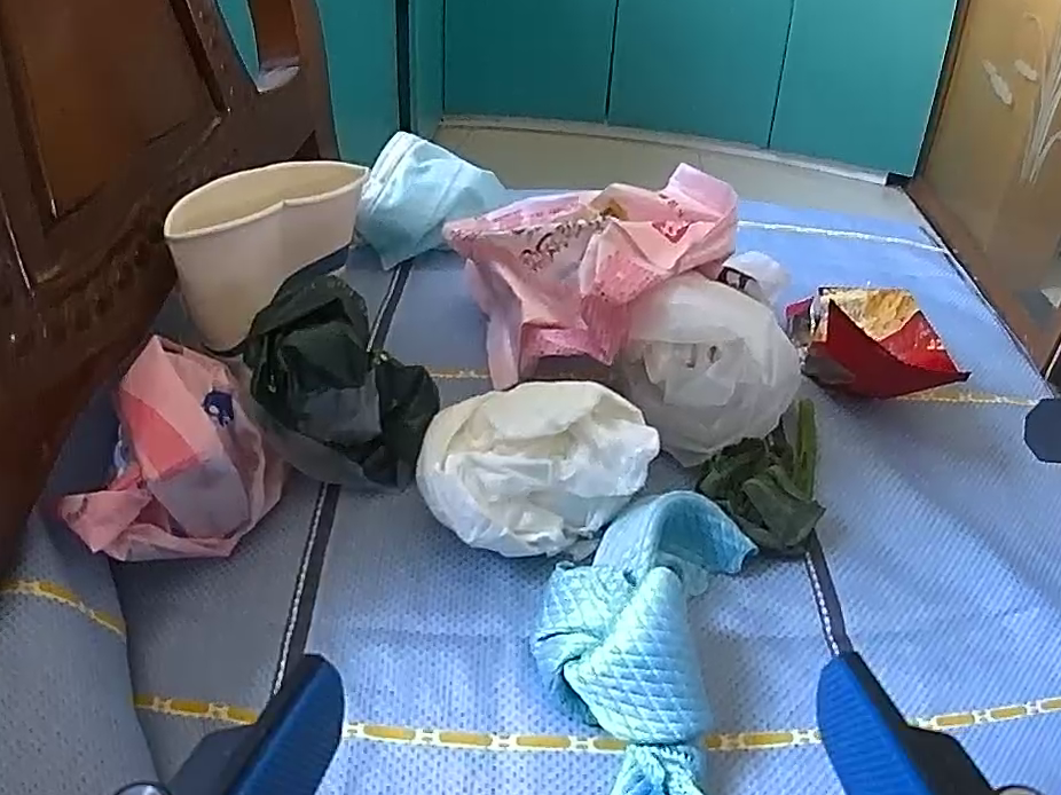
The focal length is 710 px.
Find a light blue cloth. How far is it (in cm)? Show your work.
Location: (614, 648)
Opposite edges: (545, 674), (708, 703)
Size in the image = sqrt((708 - 545)^2 + (703 - 674)^2) = 166 px
True size ≈ 4.2 cm
Distance = focal length * true size / size in the image = 710 * 4.2 / 166 = 18.0 cm
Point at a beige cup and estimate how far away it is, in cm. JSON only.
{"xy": [245, 229], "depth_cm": 20.6}
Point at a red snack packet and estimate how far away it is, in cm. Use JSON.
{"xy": [869, 343], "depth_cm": 25.8}
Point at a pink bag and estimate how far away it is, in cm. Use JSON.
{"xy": [557, 270], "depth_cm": 24.9}
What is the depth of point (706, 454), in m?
0.236
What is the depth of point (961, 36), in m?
1.316
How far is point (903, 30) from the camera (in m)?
1.352
